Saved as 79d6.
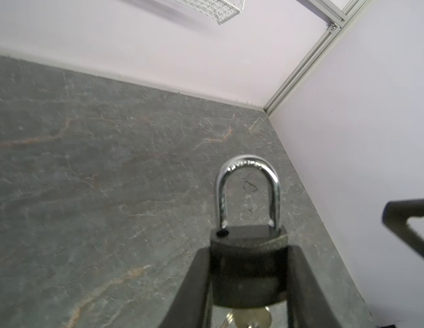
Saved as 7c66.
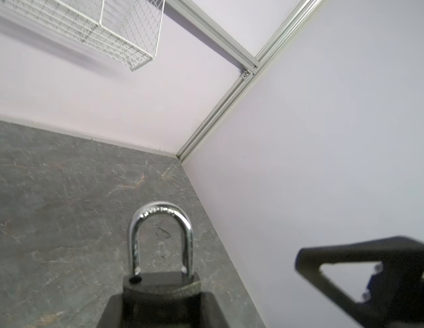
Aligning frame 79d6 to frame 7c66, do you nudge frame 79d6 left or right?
left

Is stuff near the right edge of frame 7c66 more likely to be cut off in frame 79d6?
yes

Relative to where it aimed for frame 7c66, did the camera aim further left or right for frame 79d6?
left

